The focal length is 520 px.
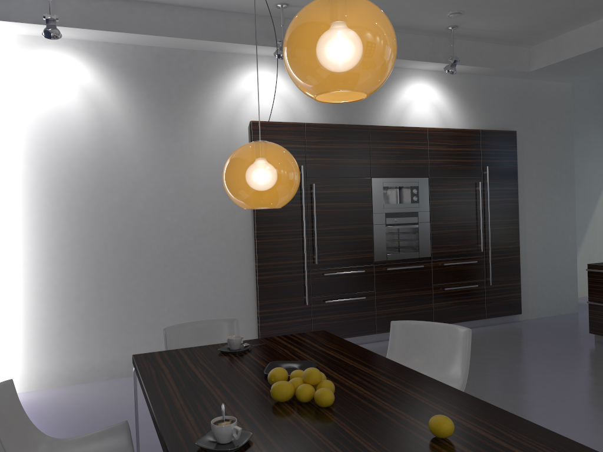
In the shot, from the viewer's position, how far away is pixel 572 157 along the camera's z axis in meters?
7.27

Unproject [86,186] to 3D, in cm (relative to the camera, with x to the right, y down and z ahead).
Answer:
(-201, -37, 487)

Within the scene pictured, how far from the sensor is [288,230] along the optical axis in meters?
5.58

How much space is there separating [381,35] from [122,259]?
13.4 feet

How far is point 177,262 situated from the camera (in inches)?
205

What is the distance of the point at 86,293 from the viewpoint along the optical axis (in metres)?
4.88

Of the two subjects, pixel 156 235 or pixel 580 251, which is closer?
pixel 156 235

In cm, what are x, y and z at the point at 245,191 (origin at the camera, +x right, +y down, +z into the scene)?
(-24, -15, 226)

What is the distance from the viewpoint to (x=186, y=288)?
17.2 feet

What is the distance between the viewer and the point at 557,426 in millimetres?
3538

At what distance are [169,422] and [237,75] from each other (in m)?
4.26

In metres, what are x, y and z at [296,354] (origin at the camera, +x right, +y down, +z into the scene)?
(-0.03, 0.65, 2.66)

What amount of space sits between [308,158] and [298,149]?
0.15 meters

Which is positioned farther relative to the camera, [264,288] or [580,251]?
[580,251]

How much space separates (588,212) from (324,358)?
7662mm

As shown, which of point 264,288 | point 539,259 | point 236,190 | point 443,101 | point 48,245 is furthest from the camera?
point 539,259

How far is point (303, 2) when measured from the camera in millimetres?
4923

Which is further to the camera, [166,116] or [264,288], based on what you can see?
[264,288]

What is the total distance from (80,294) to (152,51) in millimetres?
2432

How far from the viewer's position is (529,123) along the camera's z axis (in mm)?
6964

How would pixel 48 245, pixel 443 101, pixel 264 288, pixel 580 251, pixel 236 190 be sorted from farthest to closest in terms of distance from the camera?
pixel 580 251 → pixel 443 101 → pixel 264 288 → pixel 48 245 → pixel 236 190

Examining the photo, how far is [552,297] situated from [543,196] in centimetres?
139

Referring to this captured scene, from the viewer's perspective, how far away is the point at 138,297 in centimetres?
505
